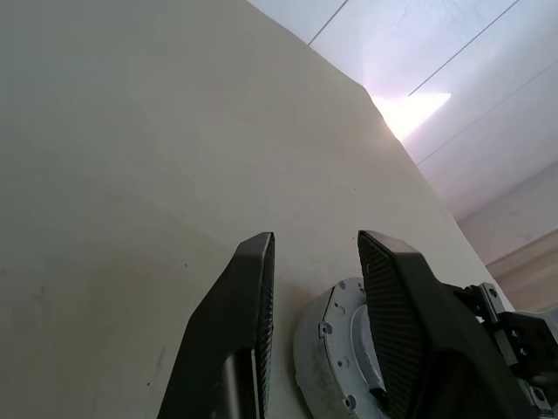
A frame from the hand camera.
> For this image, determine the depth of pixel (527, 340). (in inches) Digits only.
7.3
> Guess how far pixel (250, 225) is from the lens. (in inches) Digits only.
8.7
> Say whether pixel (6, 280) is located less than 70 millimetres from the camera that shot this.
nope
